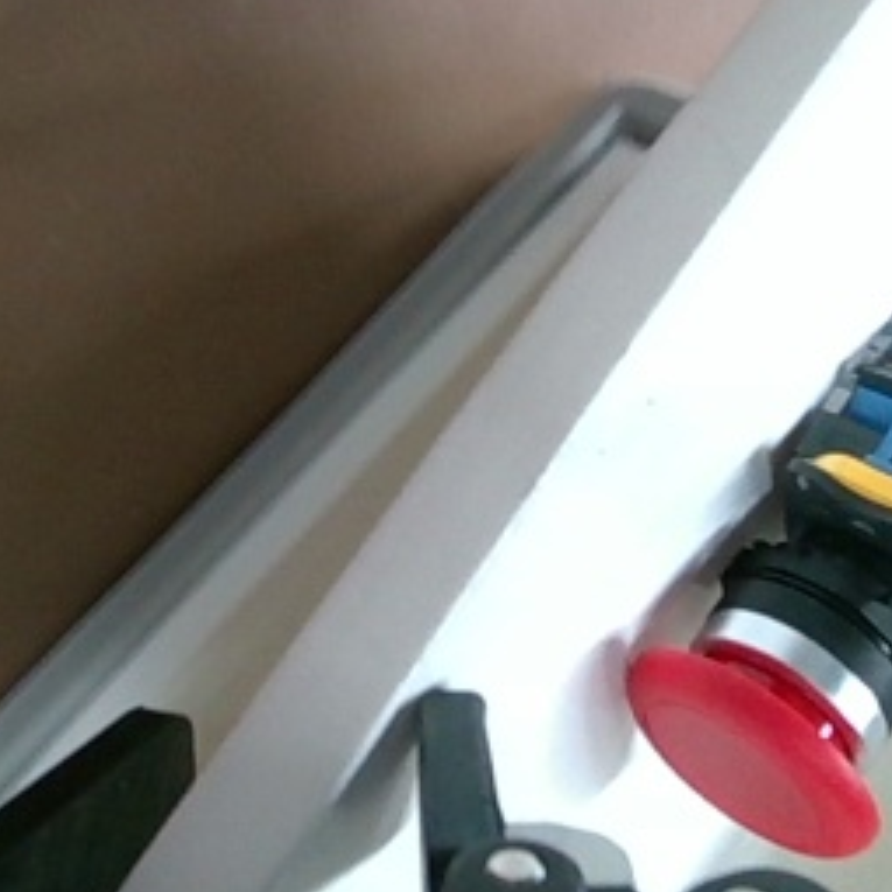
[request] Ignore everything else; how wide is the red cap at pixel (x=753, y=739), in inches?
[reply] 1.5 inches
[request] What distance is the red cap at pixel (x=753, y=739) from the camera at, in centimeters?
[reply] 18.9 centimeters
